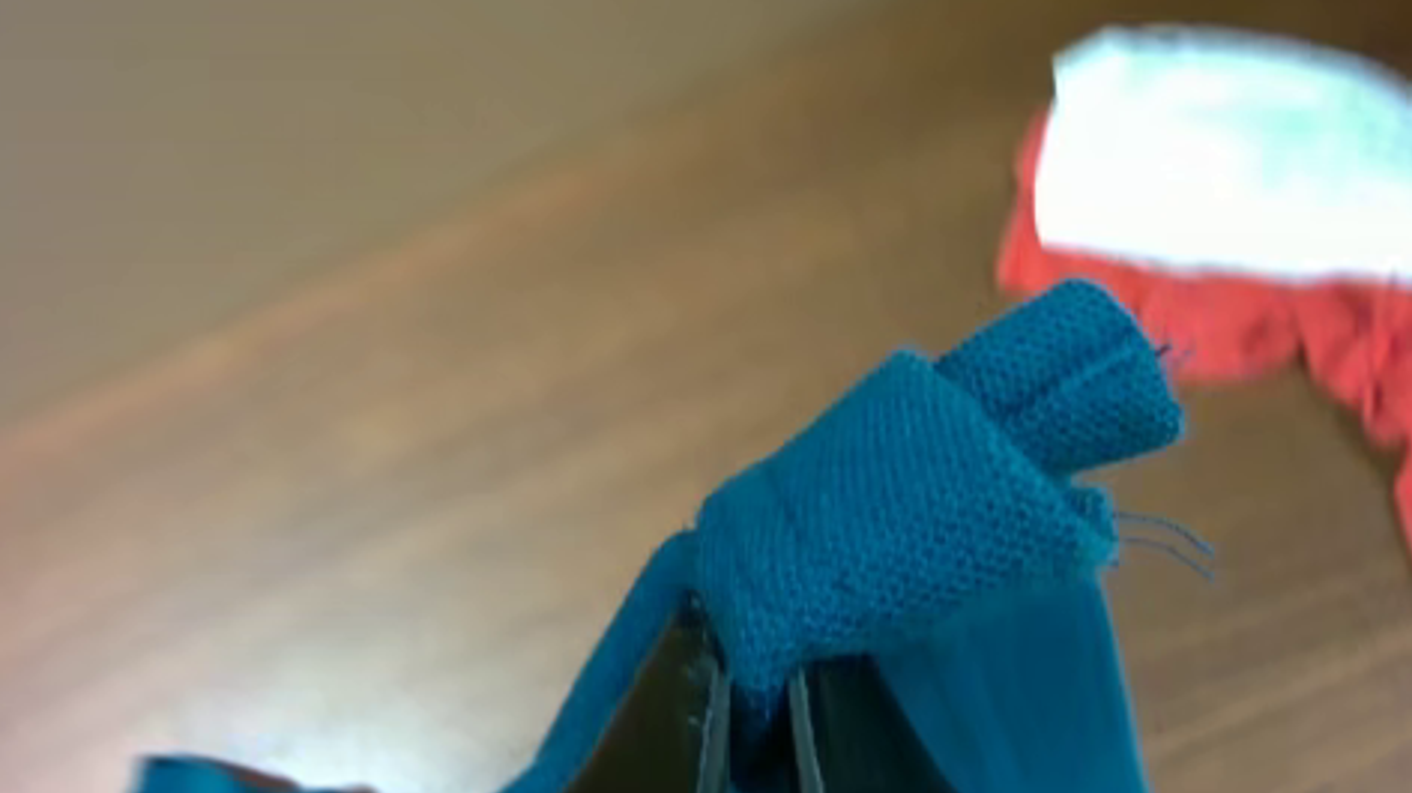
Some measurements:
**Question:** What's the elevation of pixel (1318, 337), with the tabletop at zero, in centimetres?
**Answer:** Around 1.6 cm

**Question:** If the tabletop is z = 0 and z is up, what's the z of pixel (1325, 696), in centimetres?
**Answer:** Around 0.0 cm

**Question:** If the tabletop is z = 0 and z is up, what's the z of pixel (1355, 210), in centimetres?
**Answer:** Around 3.5 cm

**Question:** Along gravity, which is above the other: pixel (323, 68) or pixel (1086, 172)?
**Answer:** Pixel (323, 68)

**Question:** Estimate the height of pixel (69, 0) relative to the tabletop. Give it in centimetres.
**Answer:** Around 27.5 cm

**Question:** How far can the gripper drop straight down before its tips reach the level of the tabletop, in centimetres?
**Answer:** Around 43.1 cm

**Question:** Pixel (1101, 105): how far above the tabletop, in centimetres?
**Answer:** Around 2.7 cm

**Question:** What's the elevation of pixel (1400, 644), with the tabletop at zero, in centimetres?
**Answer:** Around 0.0 cm

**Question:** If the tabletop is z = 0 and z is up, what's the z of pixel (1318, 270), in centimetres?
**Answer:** Around 2.2 cm

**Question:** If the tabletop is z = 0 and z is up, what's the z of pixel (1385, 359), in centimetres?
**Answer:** Around 1.9 cm

